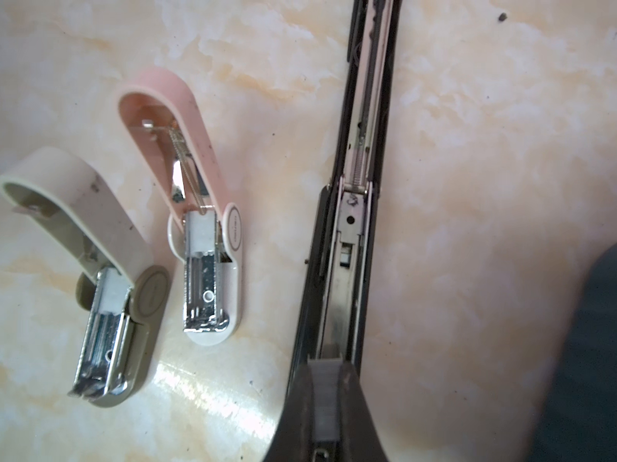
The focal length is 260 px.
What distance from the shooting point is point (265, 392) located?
134 millimetres

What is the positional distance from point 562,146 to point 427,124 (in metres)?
0.082

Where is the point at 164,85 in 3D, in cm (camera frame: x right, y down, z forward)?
(-4.6, -4.4, 8.7)

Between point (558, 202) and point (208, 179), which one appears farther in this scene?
point (558, 202)

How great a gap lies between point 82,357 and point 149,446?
0.053 metres

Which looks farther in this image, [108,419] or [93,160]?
[93,160]

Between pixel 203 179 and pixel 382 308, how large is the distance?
106 mm

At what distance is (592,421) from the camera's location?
0.096 m

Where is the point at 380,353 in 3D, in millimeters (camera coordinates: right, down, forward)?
(38, 60, 134)

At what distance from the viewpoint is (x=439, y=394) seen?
130 millimetres

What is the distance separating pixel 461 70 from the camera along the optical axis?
15.7 cm

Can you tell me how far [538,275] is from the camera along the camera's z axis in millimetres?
137

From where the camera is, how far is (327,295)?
0.114 meters

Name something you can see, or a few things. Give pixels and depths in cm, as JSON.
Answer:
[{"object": "channel", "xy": [339, 304], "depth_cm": 11.4}]

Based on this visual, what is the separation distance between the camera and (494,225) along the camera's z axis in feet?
0.466

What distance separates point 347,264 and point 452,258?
2.65 inches

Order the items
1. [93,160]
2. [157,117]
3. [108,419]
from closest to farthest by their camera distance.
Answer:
[157,117] → [108,419] → [93,160]

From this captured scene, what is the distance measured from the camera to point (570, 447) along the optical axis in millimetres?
100
